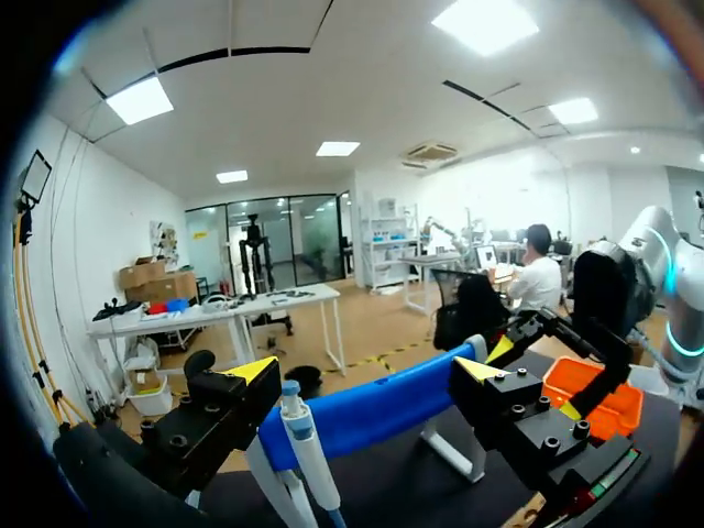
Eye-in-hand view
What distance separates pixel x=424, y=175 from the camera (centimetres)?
About 511.6 cm from the camera.
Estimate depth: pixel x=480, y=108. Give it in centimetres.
It's about 194.9 cm away.
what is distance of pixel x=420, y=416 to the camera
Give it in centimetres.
Around 22.4 cm.
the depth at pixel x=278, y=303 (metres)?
Somewhere near 1.631 m.
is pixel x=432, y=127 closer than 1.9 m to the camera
No.
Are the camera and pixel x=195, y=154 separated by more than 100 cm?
Yes.
